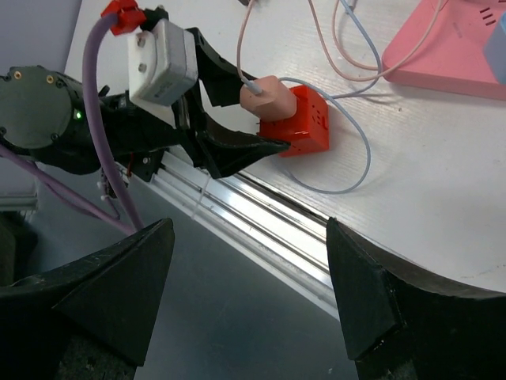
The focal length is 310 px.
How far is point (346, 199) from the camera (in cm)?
35.3
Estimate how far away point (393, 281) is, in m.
0.08
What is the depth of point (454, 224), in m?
0.30
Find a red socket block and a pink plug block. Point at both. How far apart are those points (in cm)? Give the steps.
Red socket block: pixel (306, 130), depth ≈ 31.0 cm
Pink plug block: pixel (274, 104), depth ≈ 29.4 cm
Difference in the image plane ≈ 3.9 cm
Depth difference = 31.0 - 29.4 = 1.6 cm
Total distance = √(difference in the image plane² + depth difference²) = √(3.9² + 1.6²) = 4.2 cm
